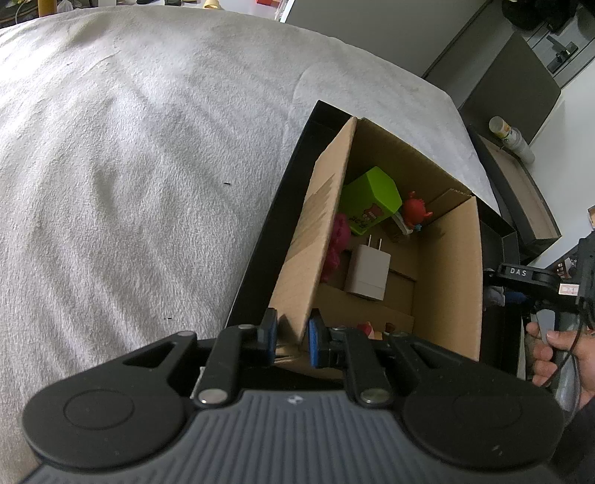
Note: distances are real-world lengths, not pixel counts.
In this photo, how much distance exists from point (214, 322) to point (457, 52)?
175.2cm

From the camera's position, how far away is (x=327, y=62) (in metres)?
0.439

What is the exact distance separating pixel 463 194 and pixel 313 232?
0.585 feet

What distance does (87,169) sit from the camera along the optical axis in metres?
0.209

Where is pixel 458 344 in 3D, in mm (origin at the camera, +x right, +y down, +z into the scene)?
(131, 75, 186)

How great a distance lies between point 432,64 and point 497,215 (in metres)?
1.494

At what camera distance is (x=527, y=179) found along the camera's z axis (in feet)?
2.323

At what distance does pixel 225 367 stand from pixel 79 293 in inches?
7.44

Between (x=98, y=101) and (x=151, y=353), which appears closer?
(x=151, y=353)

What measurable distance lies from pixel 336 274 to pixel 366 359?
17.5 centimetres

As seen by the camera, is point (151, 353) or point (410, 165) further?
point (410, 165)

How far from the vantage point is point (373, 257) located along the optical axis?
0.247 metres

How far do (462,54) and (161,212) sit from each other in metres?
1.676

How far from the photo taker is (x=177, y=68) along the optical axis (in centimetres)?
30.9

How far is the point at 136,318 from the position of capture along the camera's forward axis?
185mm

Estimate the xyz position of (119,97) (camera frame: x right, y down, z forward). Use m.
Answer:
(-0.221, -0.192, 0.259)

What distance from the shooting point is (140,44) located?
0.317 meters

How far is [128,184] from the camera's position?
0.221 m

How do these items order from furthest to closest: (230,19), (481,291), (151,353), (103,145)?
1. (230,19)
2. (103,145)
3. (481,291)
4. (151,353)

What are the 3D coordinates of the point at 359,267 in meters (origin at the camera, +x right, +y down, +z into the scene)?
(0.057, 0.015, 0.241)

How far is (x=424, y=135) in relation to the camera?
438 millimetres

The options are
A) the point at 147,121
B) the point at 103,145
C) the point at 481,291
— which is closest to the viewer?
the point at 481,291

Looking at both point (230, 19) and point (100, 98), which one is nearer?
point (100, 98)
